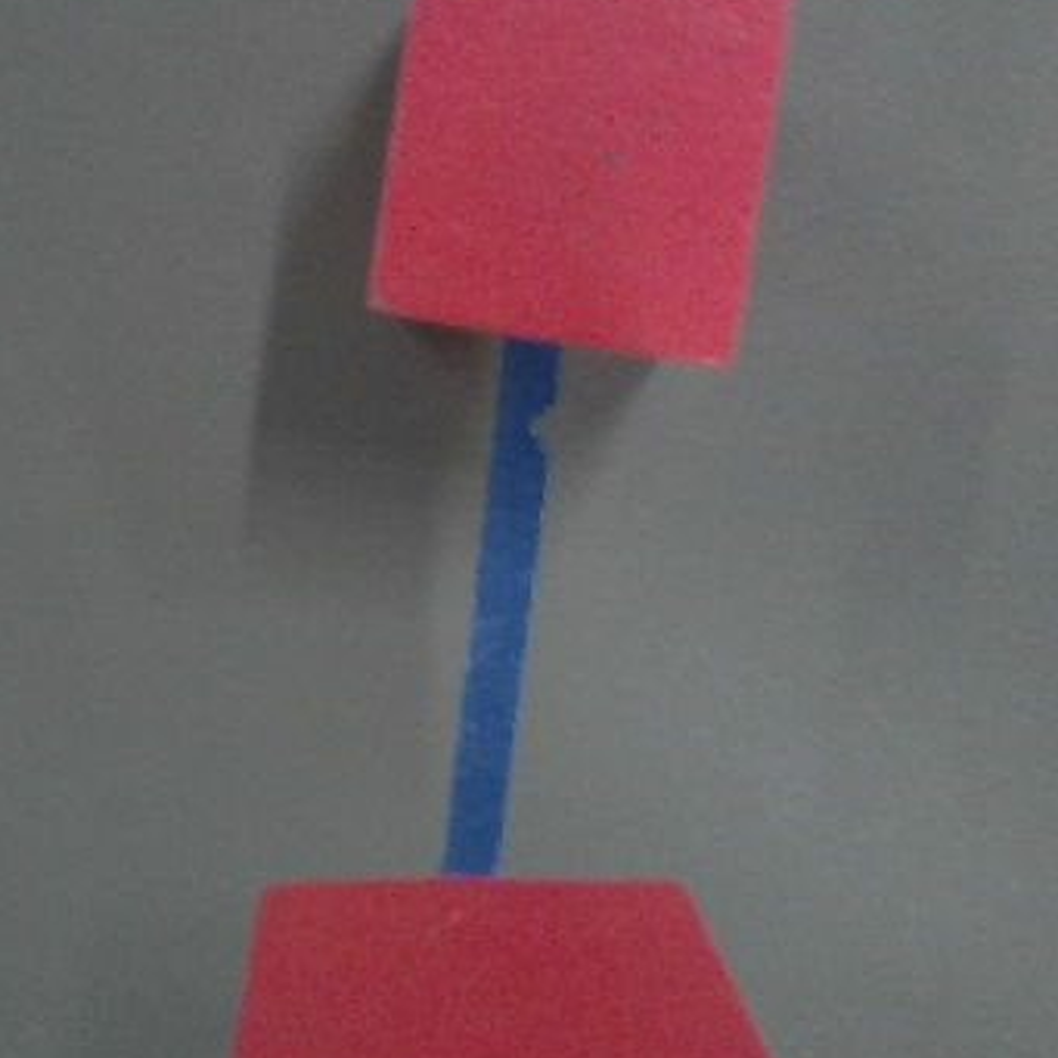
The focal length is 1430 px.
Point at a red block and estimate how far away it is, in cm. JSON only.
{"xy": [451, 1037], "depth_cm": 13.6}
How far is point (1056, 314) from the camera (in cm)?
23.9
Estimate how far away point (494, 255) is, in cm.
19.1
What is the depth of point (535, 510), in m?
0.245
